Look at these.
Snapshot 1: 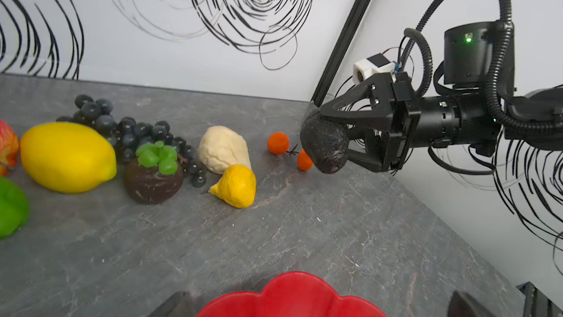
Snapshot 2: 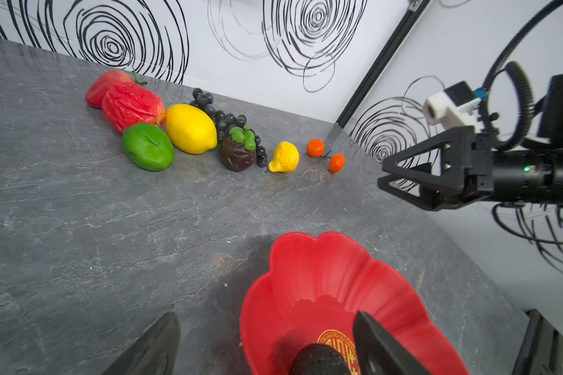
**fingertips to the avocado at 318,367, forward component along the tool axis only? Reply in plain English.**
Close to 0.036 m.

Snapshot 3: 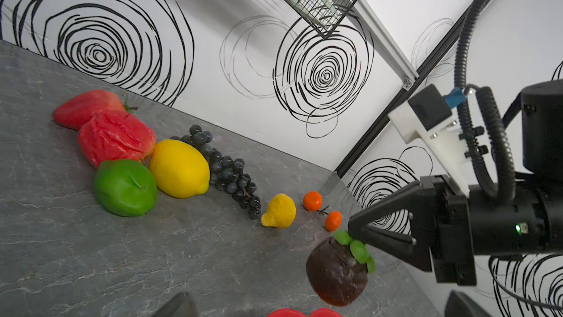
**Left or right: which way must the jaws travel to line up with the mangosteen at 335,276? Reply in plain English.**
Confirmed: right.

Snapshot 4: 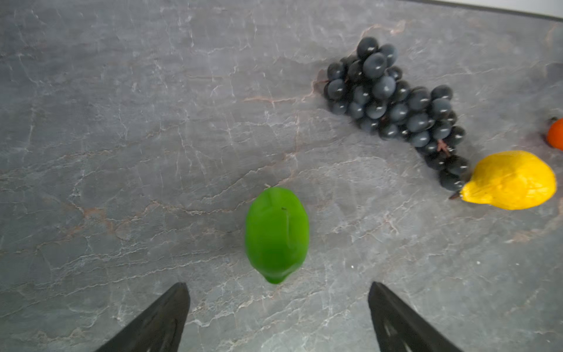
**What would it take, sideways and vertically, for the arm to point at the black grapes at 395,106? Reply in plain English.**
Shift it 0.114 m right and 0.061 m up.

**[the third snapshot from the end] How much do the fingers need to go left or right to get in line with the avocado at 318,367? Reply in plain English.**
That's 0.042 m right.

